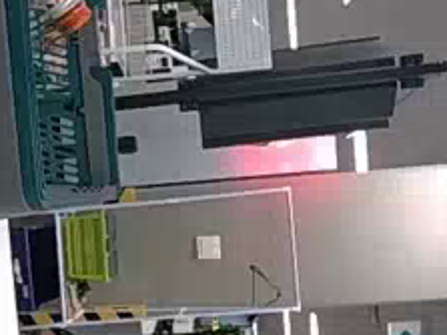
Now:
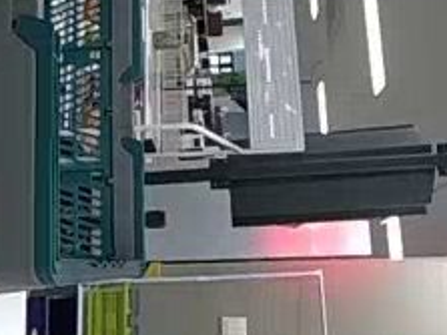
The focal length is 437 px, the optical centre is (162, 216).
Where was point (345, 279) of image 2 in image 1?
[312, 194]
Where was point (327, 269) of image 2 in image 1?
[295, 185]
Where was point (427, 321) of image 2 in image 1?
[387, 229]
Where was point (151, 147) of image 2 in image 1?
[118, 70]
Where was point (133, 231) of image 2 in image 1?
[107, 157]
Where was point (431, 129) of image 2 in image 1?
[397, 41]
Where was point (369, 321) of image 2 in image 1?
[334, 232]
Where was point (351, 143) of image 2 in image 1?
[318, 58]
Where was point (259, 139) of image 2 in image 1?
[226, 58]
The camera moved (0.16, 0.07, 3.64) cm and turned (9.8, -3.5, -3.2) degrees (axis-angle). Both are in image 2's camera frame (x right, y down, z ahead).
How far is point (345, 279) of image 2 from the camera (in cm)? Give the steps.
In image 1: (312, 194)
Lens distortion: small
With the camera's turn undone = (312, 194) rotated by (-9.8, 3.5, 3.2) degrees = (343, 279)
Shift in x = 343 − 345 = -2 px, too small to triangulate
Estimated depth ≈ 215.9 cm
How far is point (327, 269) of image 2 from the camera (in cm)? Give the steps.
In image 1: (295, 185)
Lens distortion: small
With the camera's turn undone = (295, 185) rotated by (-9.8, 3.5, 3.2) degrees = (325, 269)
Shift in x = 325 − 327 = -2 px, too small to triangulate
Estimated depth ≈ 218.0 cm
